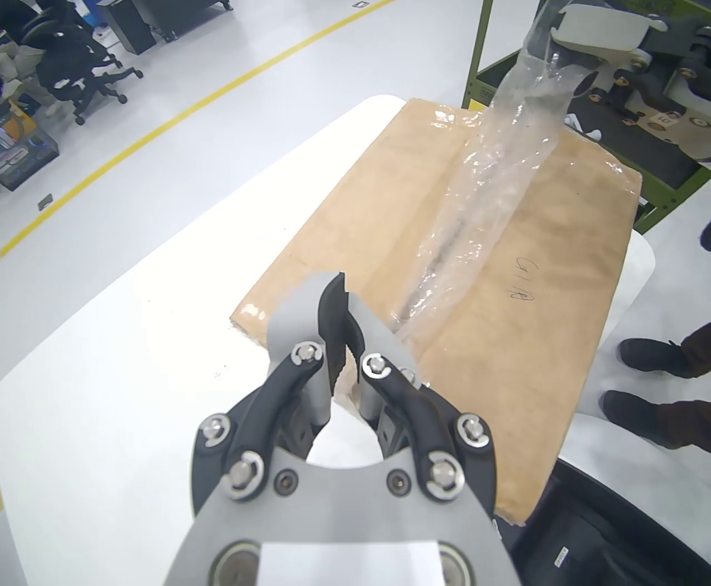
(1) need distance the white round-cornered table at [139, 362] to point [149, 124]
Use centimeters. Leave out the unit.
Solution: 224.3
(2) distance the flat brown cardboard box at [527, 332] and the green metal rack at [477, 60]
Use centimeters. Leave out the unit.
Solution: 93.0
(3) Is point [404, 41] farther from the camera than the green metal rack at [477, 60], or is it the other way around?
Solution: point [404, 41]
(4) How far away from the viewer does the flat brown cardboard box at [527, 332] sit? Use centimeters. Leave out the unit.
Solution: 17.8
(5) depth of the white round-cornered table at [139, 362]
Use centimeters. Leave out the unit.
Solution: 39.2
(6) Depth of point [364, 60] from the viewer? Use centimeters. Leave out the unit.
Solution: 175.2
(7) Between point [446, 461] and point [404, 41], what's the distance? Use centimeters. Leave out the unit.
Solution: 257.5
